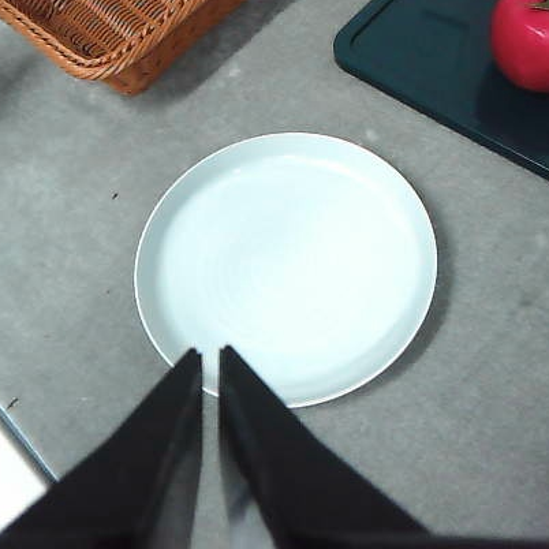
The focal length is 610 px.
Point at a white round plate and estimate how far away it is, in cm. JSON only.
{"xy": [288, 251], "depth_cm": 39.2}
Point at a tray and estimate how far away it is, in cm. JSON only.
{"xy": [417, 43], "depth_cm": 44.9}
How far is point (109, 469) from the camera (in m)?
0.079
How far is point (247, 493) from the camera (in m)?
0.087
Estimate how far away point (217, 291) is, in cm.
39.1
